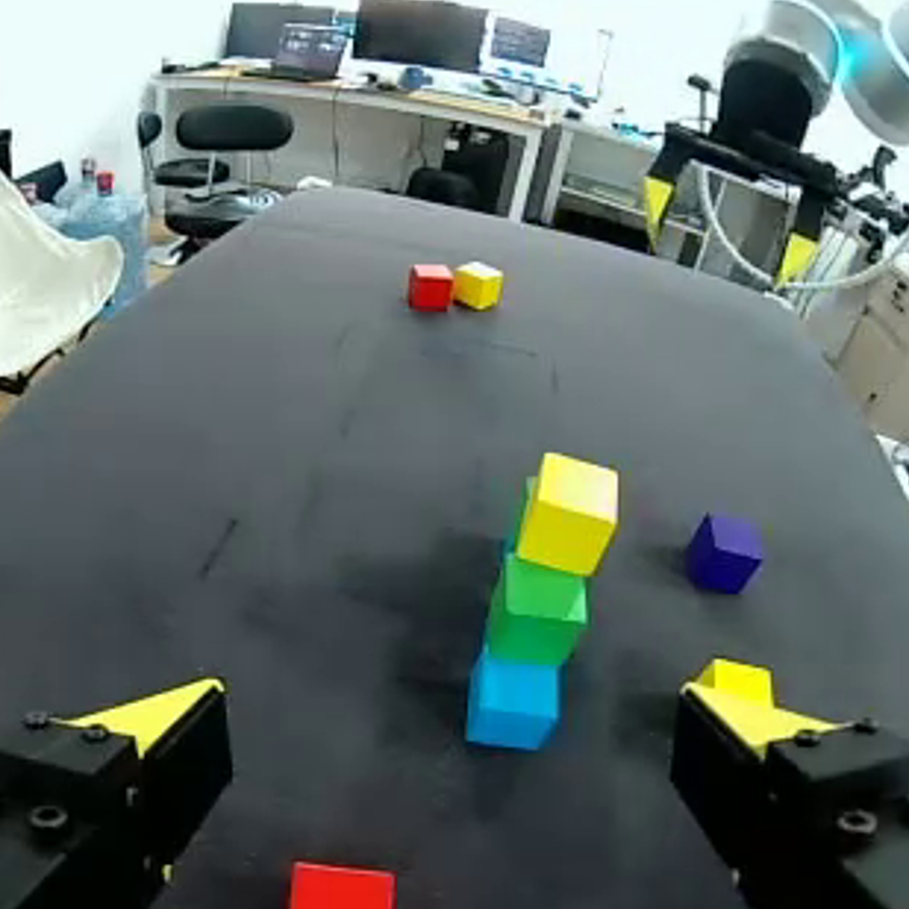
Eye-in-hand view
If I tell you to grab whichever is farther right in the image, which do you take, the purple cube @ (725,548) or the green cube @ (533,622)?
the purple cube

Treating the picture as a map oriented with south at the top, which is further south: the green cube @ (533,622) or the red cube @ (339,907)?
the green cube

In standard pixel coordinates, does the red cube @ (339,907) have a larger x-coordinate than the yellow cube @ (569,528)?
no

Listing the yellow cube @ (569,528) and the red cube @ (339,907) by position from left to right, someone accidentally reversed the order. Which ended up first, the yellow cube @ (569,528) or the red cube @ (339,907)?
the yellow cube

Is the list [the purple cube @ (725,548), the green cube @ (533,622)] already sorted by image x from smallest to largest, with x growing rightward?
no

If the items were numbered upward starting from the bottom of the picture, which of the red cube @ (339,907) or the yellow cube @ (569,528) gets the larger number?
the yellow cube

